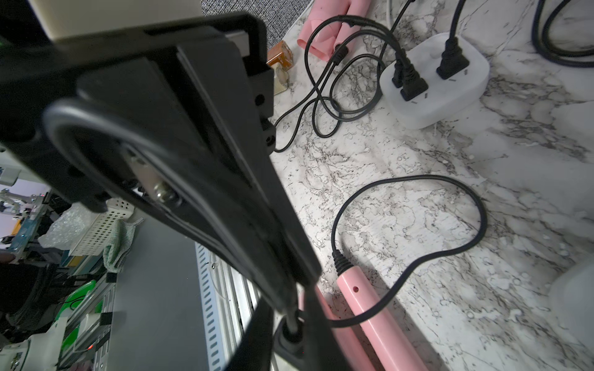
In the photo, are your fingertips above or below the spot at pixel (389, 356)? In the photo, the fingertips are above the spot at pixel (389, 356).
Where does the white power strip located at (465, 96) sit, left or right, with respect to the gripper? From what I can see, right.
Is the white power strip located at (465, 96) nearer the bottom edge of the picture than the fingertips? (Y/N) N.
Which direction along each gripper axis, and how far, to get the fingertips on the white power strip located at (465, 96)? The gripper should go 19.9 centimeters right, 6.2 centimeters up and 19.0 centimeters forward.
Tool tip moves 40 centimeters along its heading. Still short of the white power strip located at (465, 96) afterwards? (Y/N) N.
